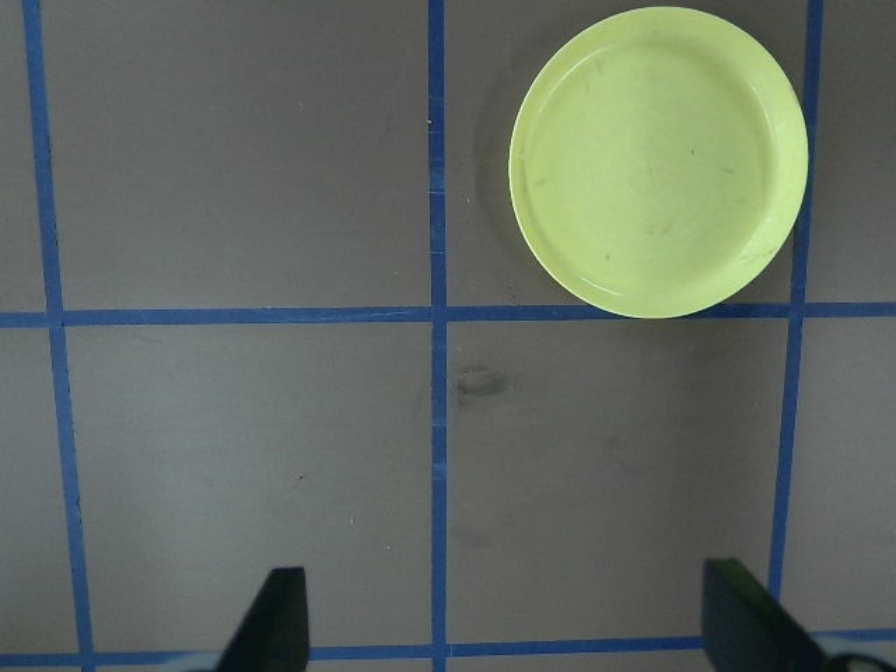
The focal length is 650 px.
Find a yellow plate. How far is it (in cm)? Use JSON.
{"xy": [661, 153], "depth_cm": 40.9}
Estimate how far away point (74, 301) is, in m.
0.411
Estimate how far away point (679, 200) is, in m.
0.413
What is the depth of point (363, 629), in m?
0.451
